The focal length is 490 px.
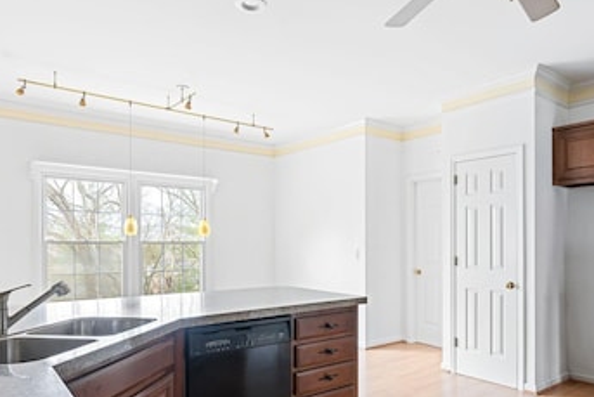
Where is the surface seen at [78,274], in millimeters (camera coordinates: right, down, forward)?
(-2285, 828, 5320)

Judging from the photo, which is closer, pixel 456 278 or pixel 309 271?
pixel 456 278

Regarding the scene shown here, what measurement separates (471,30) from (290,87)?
1.77 m

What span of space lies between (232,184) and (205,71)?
2472 mm

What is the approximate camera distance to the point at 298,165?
660 cm

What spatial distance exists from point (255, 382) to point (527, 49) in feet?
9.81

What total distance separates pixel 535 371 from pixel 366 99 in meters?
2.93

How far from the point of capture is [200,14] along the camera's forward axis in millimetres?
3230

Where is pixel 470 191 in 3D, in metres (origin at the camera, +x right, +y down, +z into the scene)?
(1.58, -0.05, 4.39)

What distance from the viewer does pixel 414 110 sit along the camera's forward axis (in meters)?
5.27

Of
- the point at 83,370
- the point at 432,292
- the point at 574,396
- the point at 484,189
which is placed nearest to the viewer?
the point at 83,370

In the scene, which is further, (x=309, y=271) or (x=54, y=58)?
(x=309, y=271)

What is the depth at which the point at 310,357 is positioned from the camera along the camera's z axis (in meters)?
2.78

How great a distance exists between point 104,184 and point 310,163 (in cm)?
244

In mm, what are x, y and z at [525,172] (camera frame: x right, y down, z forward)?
(1879, -204, 3943)

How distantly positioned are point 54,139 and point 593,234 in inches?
207

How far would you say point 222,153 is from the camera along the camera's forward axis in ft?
21.3

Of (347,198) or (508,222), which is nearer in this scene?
(508,222)

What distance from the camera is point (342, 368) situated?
2.92 metres

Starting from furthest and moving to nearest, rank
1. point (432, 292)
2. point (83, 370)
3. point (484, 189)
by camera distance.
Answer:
point (432, 292), point (484, 189), point (83, 370)

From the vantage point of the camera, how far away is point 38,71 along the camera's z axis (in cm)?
436

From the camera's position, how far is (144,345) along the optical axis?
6.75 feet

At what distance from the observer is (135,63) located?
4086 millimetres
